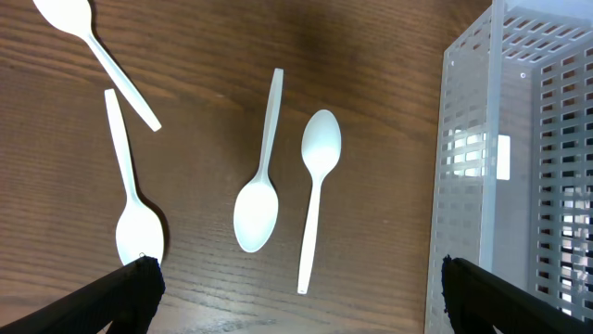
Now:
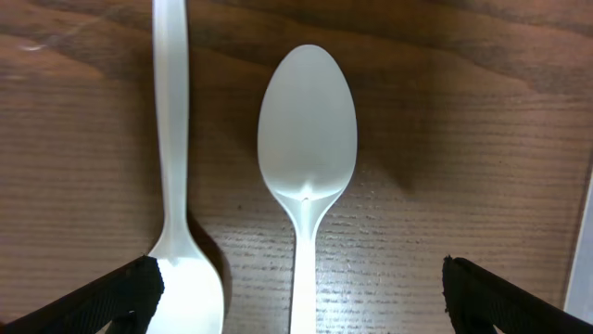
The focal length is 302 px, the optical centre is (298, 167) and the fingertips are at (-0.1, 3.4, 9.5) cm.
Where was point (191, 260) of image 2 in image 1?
[266, 186]
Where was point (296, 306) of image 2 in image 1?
[308, 219]
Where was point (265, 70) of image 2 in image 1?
[307, 116]
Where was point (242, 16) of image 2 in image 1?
[302, 96]
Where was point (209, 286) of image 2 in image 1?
[272, 201]
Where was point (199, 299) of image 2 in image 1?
[267, 207]
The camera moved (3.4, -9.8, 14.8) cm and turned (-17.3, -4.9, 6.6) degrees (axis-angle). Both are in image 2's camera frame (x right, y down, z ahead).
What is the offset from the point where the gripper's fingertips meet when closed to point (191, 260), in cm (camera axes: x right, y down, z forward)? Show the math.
Match in image 1: (266, 186)
Lens distortion: small
Corrected for the turn = (266, 186) rotated by (17.3, 4.9, -6.6) degrees = (289, 96)
Shift in y = 96 - 260 = -164 px
Pixels from centre = 96 - 167 = -71 px
Depth = (focal length * move down - pixels from centre * move ahead) / shift = (302 * (-9.8) - (-71) * 14.8) / (-164) = (-2959.6 - (-1050.8)) / (-164) = -1908.8 / (-164) = 11.6 cm
Right of the camera = (x - centre x) * depth / focal length = (191 - 298) * 11.6 / 302 = -4.1 cm
Down from the camera = (y - centre y) * depth / focal length = (260 - 167) * 11.6 / 302 = 3.6 cm
Offset = (right, down, depth) - fingertips = (-4.1, 3.6, 11.6) - (-0.1, 3.4, 9.5) = (-4.0, 0.2, 2.1) cm
If I closed now, would that point be between the fingertips? no
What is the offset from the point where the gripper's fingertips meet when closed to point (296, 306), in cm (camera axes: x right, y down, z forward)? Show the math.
Match in image 1: (308, 219)
Lens distortion: small
Corrected for the turn = (308, 219) rotated by (17.3, 4.9, -6.6) degrees = (335, 124)
Shift in y = 124 - 306 = -182 px
Pixels from centre = 124 - 167 = -43 px
Depth = (focal length * move down - pixels from centre * move ahead) / shift = (302 * (-9.8) - (-43) * 14.8) / (-182) = (-2959.6 - (-636.4)) / (-182) = -2323.2 / (-182) = 12.8 cm
Right of the camera = (x - centre x) * depth / focal length = (296 - 298) * 12.8 / 302 = -0.1 cm
Down from the camera = (y - centre y) * depth / focal length = (306 - 167) * 12.8 / 302 = 5.9 cm
Offset = (right, down, depth) - fingertips = (-0.1, 5.9, 12.8) - (-0.1, 3.4, 9.5) = (0.0, 2.5, 3.3) cm
If I closed now, would that point be between the fingertips? no
